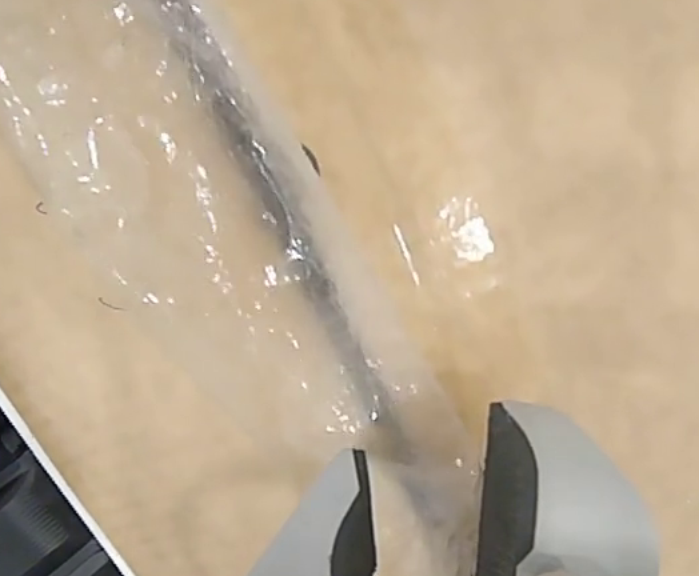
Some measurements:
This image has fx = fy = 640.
the spot at pixel (307, 90) distance from the spot at pixel (419, 171) (centimeters)	3.0
the spot at pixel (423, 175) distance from the spot at pixel (6, 142) (centimeters)	10.4
the spot at pixel (282, 98) distance from the spot at pixel (587, 516) (centimeters)	11.2
